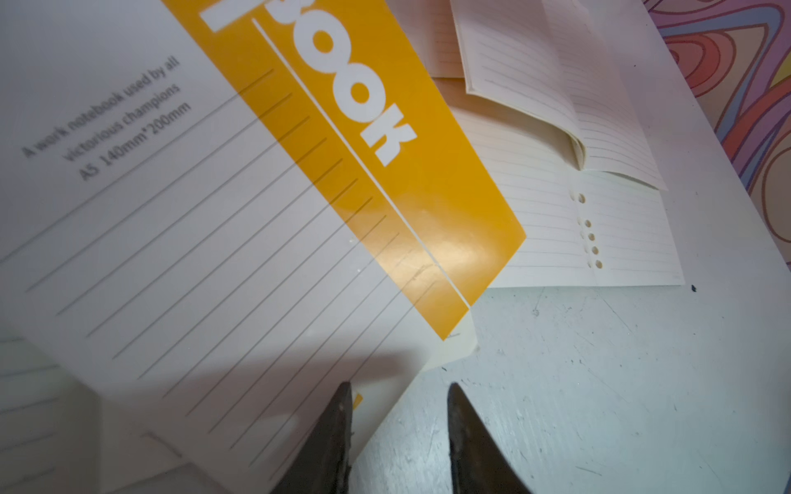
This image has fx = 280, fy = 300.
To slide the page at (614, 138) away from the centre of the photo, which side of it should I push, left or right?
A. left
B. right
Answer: A
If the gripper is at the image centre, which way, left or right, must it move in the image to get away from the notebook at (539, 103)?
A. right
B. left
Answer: B
